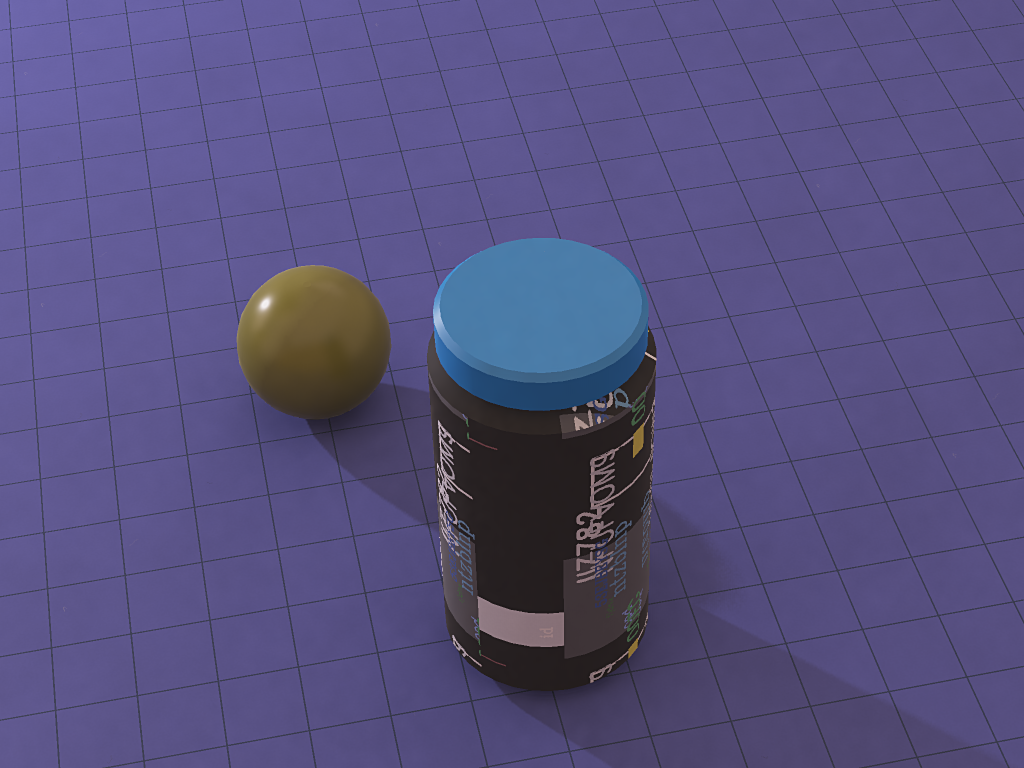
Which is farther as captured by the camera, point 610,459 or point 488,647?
point 488,647

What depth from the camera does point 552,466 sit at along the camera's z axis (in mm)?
612

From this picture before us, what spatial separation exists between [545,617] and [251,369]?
0.540 ft

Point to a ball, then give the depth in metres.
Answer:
[313,342], 0.747 metres

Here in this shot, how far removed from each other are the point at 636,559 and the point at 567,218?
239 millimetres

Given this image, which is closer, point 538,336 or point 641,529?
point 538,336

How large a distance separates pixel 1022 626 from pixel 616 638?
0.141m

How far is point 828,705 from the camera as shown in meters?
0.685

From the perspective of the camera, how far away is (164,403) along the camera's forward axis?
794 mm

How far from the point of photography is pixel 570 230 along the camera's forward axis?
0.862 m

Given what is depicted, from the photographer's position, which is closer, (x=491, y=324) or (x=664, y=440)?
(x=491, y=324)

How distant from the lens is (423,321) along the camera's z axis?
82.4cm

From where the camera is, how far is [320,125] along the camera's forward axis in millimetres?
917

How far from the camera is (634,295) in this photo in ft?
2.016

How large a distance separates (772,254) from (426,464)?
0.584 feet

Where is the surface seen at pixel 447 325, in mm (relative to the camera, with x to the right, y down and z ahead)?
(-19, -17, 607)

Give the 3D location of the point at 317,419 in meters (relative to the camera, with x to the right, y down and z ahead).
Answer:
(-0.072, 0.013, 0.775)

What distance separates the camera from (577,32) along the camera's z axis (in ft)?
3.161
